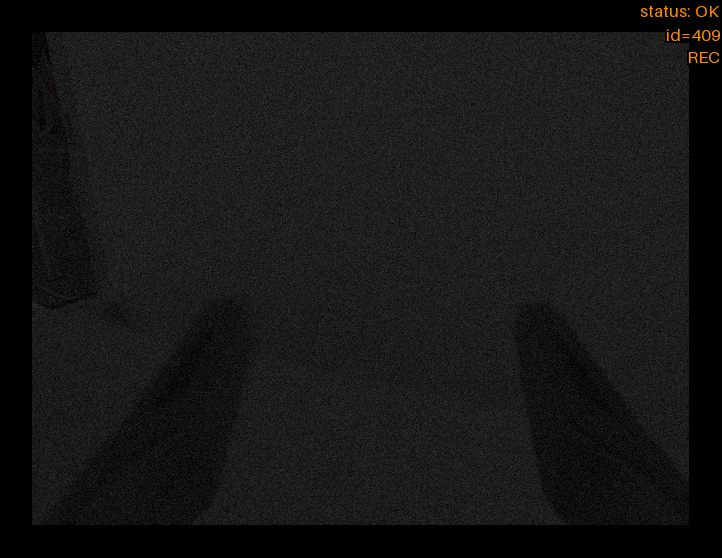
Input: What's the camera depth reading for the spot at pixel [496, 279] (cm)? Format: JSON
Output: {"answer_cm": 56.4}
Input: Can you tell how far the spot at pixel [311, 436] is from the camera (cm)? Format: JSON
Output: {"answer_cm": 34.5}
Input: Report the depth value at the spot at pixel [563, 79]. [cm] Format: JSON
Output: {"answer_cm": 47.7}
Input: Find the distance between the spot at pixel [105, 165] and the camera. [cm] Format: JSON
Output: {"answer_cm": 74.6}
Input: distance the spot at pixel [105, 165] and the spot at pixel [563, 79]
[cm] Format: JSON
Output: {"answer_cm": 50.9}
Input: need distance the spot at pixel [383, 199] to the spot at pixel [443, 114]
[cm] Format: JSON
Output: {"answer_cm": 9.5}
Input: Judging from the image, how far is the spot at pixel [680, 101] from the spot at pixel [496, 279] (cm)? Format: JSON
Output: {"answer_cm": 19.6}
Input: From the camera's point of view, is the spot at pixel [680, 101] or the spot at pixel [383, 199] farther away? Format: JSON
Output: {"answer": "spot at pixel [383, 199]"}
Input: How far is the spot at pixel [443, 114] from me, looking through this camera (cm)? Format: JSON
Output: {"answer_cm": 53.0}
